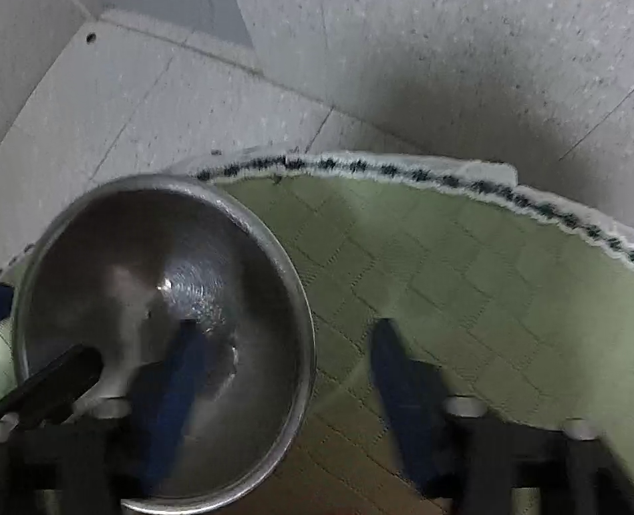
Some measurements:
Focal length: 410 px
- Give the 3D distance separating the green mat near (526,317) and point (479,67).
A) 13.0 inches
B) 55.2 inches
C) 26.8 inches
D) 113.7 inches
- C
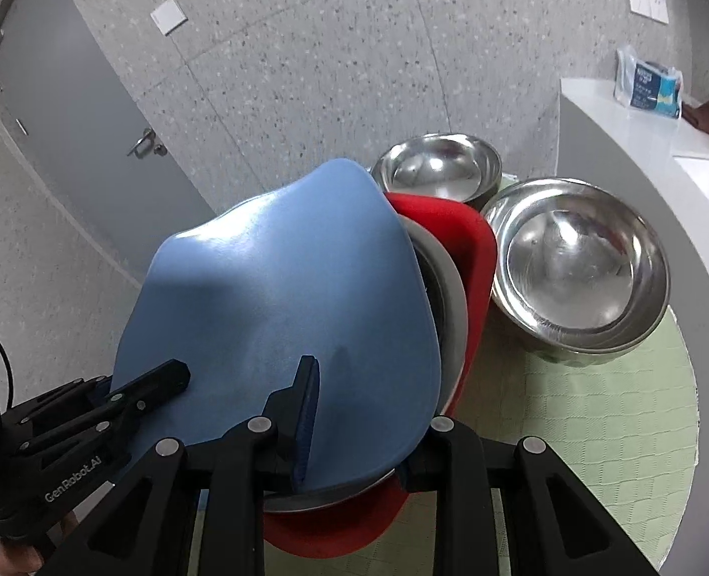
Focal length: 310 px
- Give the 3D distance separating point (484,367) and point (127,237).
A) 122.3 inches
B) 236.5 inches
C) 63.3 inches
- C
